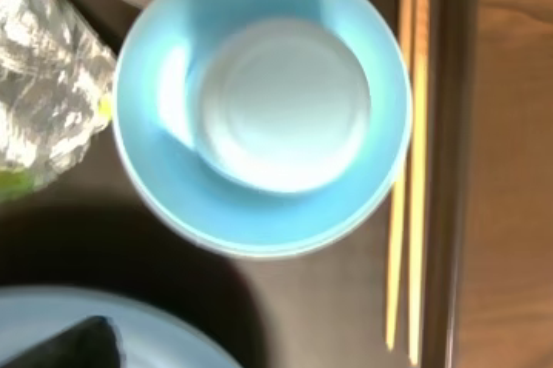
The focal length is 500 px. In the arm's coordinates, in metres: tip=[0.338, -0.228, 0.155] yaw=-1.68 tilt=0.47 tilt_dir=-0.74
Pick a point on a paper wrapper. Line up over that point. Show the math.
Paper wrapper: at (22, 65)
Going straight down, the gripper lands at: (260, 217)
Gap right in the image: about -0.097 m
Gap up in the image: about 0.064 m
Image right, in the arm's axes = (cos(yaw), sin(yaw)) = (cos(-1.68), sin(-1.68)) = (-0.109, -0.994)
Image up, in the arm's axes = (-sin(yaw), cos(yaw)) = (0.994, -0.109)
Move = gap right * image right + gap up * image up = -0.097 * (-0.109, -0.994) + 0.064 * (0.994, -0.109) = (0.074, 0.089) m
Goal = tip + move = (0.338, -0.228) + (0.074, 0.089) = (0.412, -0.139) m
Length of the move = sqrt(0.074^2 + 0.089^2) = 0.116 m
Already lined up (within 0.02 m)? 0.116 >= 0.02, so no
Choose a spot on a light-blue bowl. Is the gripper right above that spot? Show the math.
Light-blue bowl: at (244, 222)
Going straight down, the gripper lands at: (260, 217)
Gap right in the image: about -0.007 m
Gap up in the image: about -0.002 m
Image right, in the arm's axes = (cos(yaw), sin(yaw)) = (cos(-1.68), sin(-1.68)) = (-0.109, -0.994)
Image up, in the arm's axes = (-sin(yaw), cos(yaw)) = (0.994, -0.109)
Move = gap right * image right + gap up * image up = -0.007 * (-0.109, -0.994) + (-0.002) * (0.994, -0.109) = (-0.001, 0.007) m
Goal = tip + move = (0.338, -0.228) + (-0.001, 0.007) = (0.337, -0.221) m
Length of the move = sqrt((-0.001)^2 + 0.007^2) = 0.007 m
Lined up (within 0.02 m)? 0.007 < 0.02, so yes
